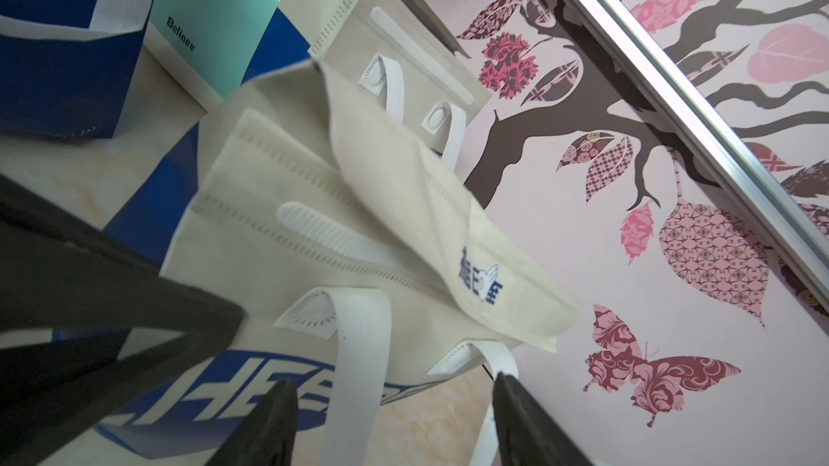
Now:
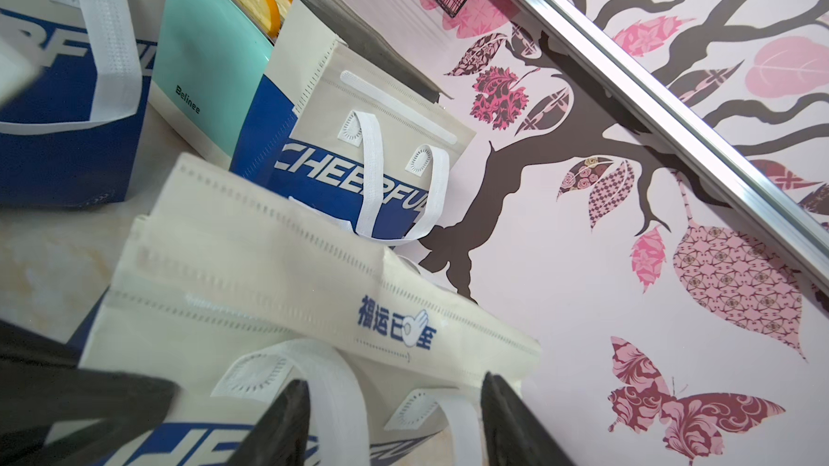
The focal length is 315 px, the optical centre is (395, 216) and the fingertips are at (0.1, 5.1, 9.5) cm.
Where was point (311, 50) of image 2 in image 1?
out of view
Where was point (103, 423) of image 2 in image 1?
[181, 337]
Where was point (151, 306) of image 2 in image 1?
[237, 218]
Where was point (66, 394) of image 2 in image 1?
[158, 295]
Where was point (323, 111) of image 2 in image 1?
[348, 51]
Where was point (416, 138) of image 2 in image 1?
[435, 94]
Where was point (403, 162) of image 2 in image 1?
[420, 118]
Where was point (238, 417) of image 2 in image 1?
[294, 349]
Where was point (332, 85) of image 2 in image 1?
[361, 22]
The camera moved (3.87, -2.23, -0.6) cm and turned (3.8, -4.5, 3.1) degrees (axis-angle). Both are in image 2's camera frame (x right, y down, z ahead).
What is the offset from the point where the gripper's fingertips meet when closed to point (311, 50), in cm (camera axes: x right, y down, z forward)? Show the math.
Match in image 1: out of view, so can't triangulate
Depth by eye ~ 26.7 cm
Right of the camera ~ -7.0 cm
Down from the camera ~ -13.1 cm
From the fingertips = (right, down, depth) - fingertips = (-7.0, -13.1, 26.7) - (0.1, 5.1, 9.5) = (-7.1, -18.2, 17.2) cm
Would the fingertips close on that exact spot? no
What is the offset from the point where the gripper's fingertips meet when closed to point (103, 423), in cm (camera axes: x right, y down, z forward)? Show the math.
Match in image 1: (181, 337)
Lens distortion: small
Corrected for the turn = (181, 337) rotated by (-3.8, 4.5, -3.1) degrees = (217, 366)
Disparity in x = 217 - 103 = 114 px
Pixels from centre = 217 - 395 = -178 px
Depth = (focal length * move right - pixels from centre * move ahead) / disparity = (315 * 3.87 - (-178) * (-0.6)) / 114 = (1219.05 - 106.8) / 114 = 1112.25 / 114 = 9.8 cm
Right of the camera ~ -9.1 cm
Down from the camera ~ 6.0 cm
From the fingertips = (right, down, depth) - fingertips = (-9.1, 6.0, 9.8) - (0.1, 5.1, 9.5) = (-9.2, 0.9, 0.3) cm
Would the fingertips close on that exact spot? no
